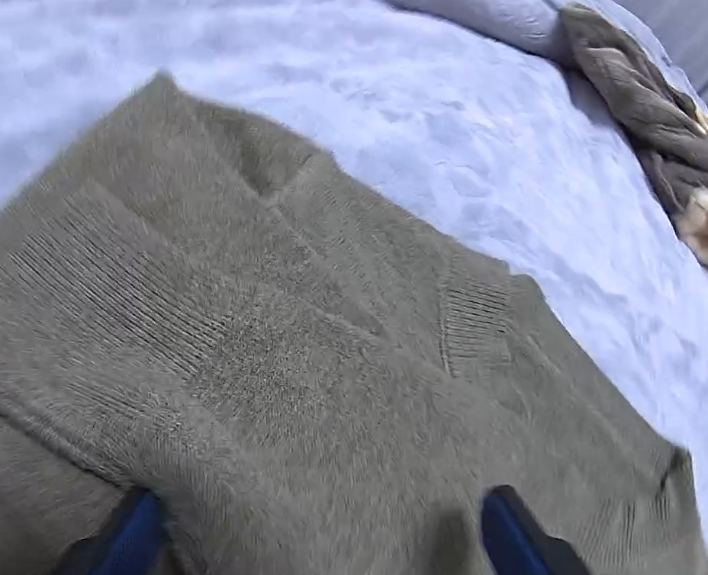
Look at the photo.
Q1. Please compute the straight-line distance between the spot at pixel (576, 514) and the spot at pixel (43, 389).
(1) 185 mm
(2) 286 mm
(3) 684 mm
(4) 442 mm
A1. 1

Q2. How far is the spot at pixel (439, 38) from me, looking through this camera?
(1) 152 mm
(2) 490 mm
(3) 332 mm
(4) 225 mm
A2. 3

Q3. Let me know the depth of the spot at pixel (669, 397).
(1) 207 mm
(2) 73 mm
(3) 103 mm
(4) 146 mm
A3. 1

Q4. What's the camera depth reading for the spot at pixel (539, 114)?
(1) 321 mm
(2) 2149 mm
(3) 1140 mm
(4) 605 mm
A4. 1

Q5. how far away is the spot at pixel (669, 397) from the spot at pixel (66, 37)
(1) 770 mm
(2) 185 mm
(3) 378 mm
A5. 3

